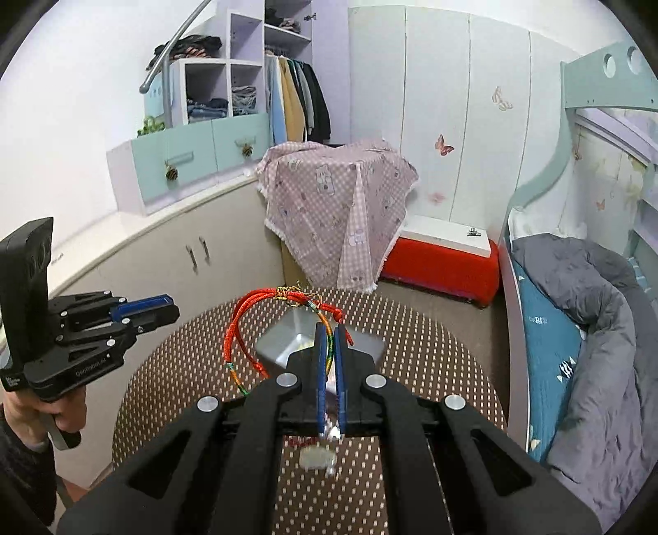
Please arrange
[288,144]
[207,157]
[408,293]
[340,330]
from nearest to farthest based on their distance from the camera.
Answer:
[340,330]
[207,157]
[288,144]
[408,293]

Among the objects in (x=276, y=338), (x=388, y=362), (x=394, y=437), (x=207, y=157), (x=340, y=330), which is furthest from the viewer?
(x=207, y=157)

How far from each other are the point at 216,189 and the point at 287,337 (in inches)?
32.57

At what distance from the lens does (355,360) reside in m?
0.094

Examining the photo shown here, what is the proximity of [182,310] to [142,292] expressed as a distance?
0.210 metres

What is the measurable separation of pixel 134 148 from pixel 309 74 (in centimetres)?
108.3

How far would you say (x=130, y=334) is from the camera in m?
0.139

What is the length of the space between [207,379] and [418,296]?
4.588 feet

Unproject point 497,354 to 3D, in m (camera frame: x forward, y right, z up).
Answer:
(1.085, 0.910, -0.463)

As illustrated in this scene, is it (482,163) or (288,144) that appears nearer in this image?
(288,144)

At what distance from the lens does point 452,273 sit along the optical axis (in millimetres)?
1348

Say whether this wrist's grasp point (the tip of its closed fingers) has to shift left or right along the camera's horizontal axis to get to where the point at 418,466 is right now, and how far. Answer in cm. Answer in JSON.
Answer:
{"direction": "right", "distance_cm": 1.9}

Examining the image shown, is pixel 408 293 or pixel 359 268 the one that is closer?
pixel 359 268

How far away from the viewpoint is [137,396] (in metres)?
0.270

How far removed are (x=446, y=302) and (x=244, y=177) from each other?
133.2cm

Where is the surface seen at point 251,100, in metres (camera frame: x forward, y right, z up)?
(1.044, -0.390, 0.853)

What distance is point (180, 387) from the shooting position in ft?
0.984

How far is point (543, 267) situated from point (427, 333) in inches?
39.71

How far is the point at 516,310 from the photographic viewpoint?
870 millimetres

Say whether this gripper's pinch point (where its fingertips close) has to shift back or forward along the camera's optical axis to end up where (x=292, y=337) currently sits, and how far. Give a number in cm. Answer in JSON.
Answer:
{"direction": "forward", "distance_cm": 18.5}

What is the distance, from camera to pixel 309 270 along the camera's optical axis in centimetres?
125.3

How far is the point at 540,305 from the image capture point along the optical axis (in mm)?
782

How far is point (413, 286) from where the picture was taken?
159.3 centimetres

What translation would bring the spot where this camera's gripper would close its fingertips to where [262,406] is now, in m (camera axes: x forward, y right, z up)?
(-0.064, -0.021, -0.004)

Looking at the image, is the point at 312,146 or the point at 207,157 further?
the point at 312,146

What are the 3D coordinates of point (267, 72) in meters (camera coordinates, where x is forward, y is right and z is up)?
(0.991, -0.310, 1.005)

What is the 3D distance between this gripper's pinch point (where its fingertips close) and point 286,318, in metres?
0.221
